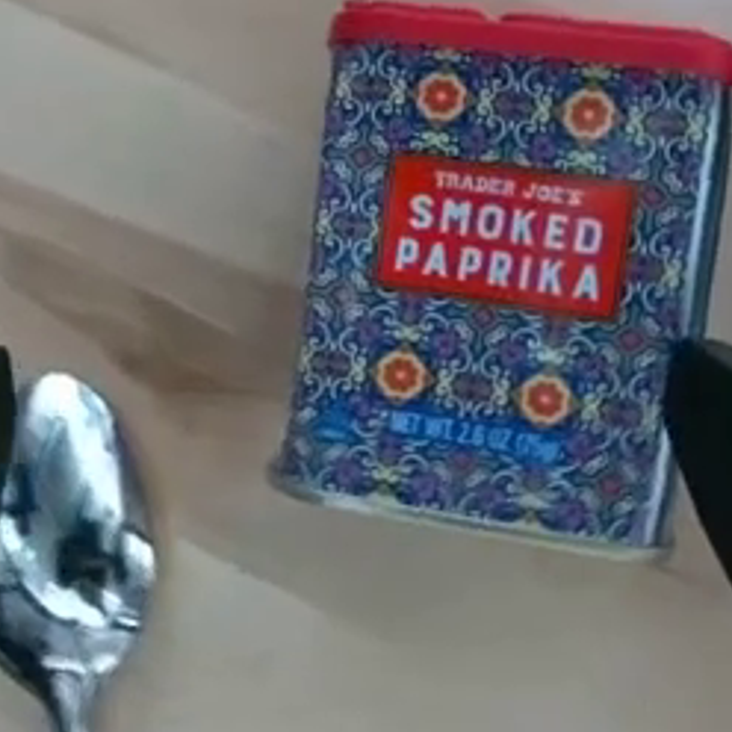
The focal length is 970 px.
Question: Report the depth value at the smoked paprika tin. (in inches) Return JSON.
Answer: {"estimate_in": 5.8}

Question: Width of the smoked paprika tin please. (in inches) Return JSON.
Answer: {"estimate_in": 2.4}

